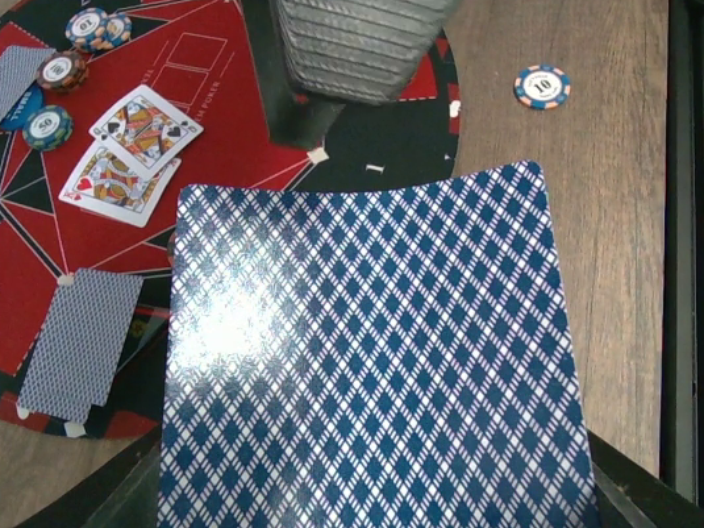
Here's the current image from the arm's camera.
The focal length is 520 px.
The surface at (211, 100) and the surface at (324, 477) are 40 centimeters apart.
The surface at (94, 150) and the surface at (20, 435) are 22 centimeters apart.
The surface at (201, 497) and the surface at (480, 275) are 5 centimeters apart.
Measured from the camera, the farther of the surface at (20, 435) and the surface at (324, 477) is the surface at (20, 435).
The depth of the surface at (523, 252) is 8 centimeters.
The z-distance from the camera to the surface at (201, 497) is 7 centimeters.
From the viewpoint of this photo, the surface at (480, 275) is 8 centimeters away.
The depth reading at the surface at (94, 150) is 42 centimeters.
